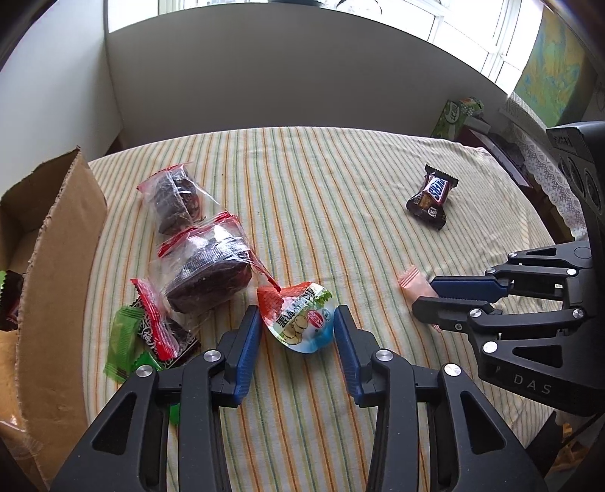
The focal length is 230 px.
How far are the spot at x=375, y=148 and the spot at x=309, y=172 from each other? Report lengths in centimeters. Return JSON.
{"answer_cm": 9.8}
Not the pixel distance, the real one: how far is the spot at x=406, y=80 from the spot at x=245, y=406? Report lengths in centimeters. Return JSON.
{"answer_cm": 82.5}
From the camera's point of view, which is nearer: the spot at x=347, y=102 or the spot at x=245, y=406? Return JSON.
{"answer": "spot at x=245, y=406"}
depth check: the spot at x=375, y=148 vs the spot at x=309, y=172, which is farther
Return JSON.
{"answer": "spot at x=375, y=148"}
What's the range from the camera to the spot at x=462, y=247? Report lengths in centimeters. Return JSON.
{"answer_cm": 17.2}
